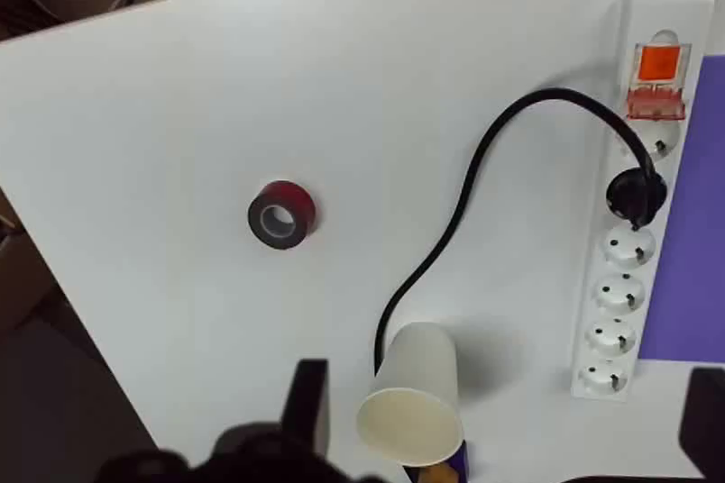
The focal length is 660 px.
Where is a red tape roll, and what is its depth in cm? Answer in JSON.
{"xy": [282, 215], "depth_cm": 54.0}
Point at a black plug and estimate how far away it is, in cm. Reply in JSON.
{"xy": [629, 196], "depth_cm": 45.2}
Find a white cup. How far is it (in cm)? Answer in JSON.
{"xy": [411, 423], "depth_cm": 54.7}
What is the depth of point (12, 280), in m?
1.291
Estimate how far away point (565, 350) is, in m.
0.598
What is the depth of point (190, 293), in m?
0.632
